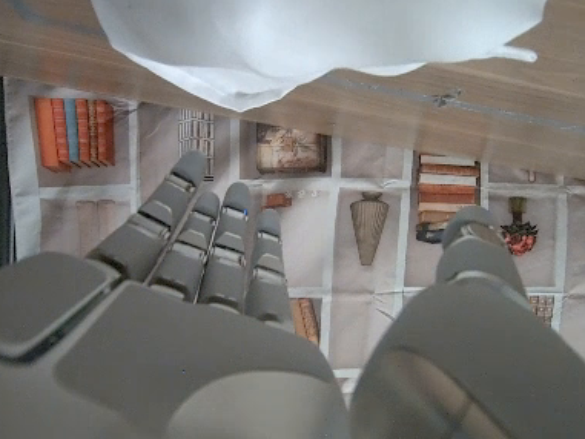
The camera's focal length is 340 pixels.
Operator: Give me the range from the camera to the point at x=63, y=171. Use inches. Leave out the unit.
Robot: 22.4
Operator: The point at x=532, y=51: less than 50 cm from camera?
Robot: yes
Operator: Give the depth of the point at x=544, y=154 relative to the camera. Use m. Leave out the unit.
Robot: 0.600
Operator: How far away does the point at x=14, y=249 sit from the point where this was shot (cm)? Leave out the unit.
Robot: 56.0
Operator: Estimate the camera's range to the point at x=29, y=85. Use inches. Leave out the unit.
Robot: 21.2
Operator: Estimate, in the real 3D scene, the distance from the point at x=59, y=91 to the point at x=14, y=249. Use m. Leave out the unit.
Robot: 0.264
